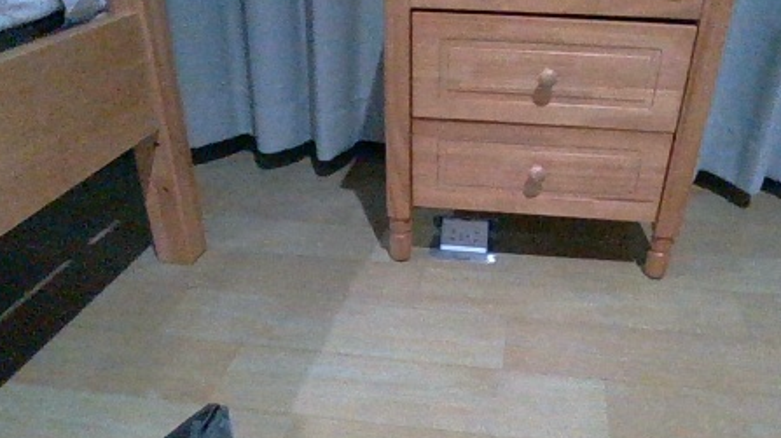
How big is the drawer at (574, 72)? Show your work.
Actual span ≈ 35.5 cm
Edge pixels: (414, 64), (686, 78)
Apparent span = √((686 − 414)² + (78 − 64)²) = 272 px
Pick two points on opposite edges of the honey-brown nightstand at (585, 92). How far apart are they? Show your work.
Actual span ≈ 42.7 cm
Edge pixels: (386, 79), (710, 101)
Apparent span = √((710 − 386)² + (101 − 79)²) = 325 px
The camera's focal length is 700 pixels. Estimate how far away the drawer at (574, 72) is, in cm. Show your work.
Depth = focal length × actual span / apparent span = 700 × 35.5 / 272 = 91.4 cm
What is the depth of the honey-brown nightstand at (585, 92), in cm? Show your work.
Depth = focal length × actual span / apparent span = 700 × 42.7 / 325 = 92.0 cm
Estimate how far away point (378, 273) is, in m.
1.117
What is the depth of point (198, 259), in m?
1.140
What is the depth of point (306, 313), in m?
1.023
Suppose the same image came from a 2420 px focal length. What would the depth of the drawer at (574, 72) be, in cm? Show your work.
Depth = focal length × actual span / apparent span = 2420 × 35.5 / 272 = 315.8 cm
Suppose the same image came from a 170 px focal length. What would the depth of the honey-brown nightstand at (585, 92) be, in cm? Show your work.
Depth = focal length × actual span / apparent span = 170 × 42.7 / 325 = 22.3 cm
